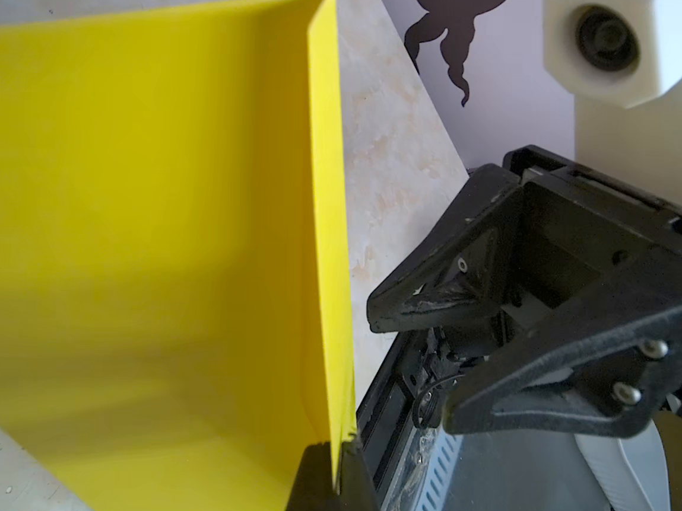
The depth of the point at (416, 179) is 19.5 inches.
Of the point at (590, 196) and the point at (582, 55), the one farther from the camera is the point at (590, 196).
Going straight from the point at (445, 256) to the point at (615, 504) covers 29.2 inches.
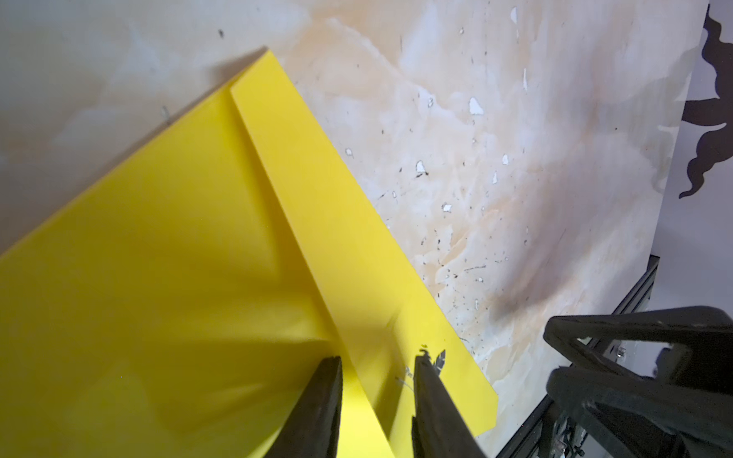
The depth of the point at (448, 384) is 5.7 inches.
Of the point at (518, 25) and the point at (430, 364), the one farther from the camera is the point at (518, 25).
Going straight from the point at (397, 129) to the point at (518, 25) covers 3.3 inches.
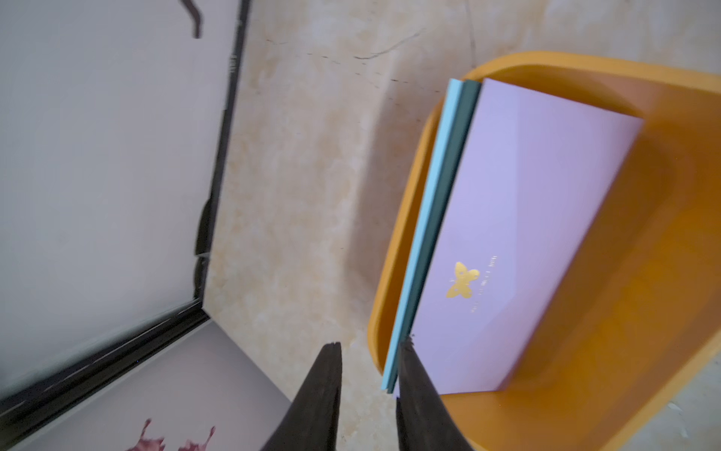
The depth of the point at (448, 362) is 7.6 inches.
Of the point at (583, 326) and the point at (456, 236), the one farther from the camera is the point at (583, 326).
Going straight from the point at (456, 236) to the point at (583, 326) covers 5.4 inches.
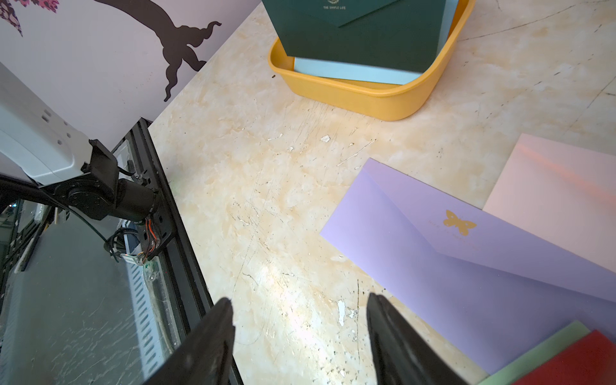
The depth of the point at (423, 301) is 7.9 inches.
Of the point at (323, 37) and the point at (281, 103), the one farther from the camera is the point at (281, 103).
Going straight from the point at (423, 301) to the point at (323, 35) covers 12.1 inches.
